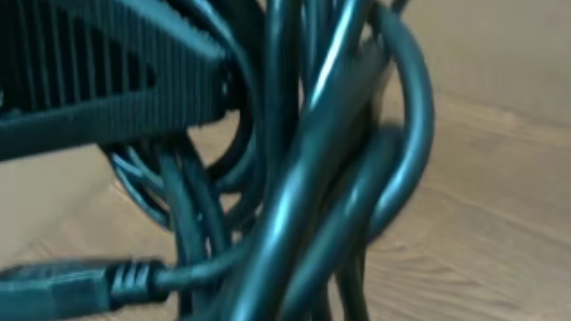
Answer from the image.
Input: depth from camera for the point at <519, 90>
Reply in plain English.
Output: The camera depth at the point at <519, 90> is 29.1 inches.
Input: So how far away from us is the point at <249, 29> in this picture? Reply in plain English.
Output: From the viewpoint of this photo, the point at <249, 29> is 4.7 inches away.
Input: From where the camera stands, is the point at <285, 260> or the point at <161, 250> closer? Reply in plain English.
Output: Of the point at <285, 260> and the point at <161, 250>, nearest the camera position is the point at <285, 260>.
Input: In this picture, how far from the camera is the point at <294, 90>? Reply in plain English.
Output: The z-distance from the camera to the point at <294, 90> is 4.1 inches.
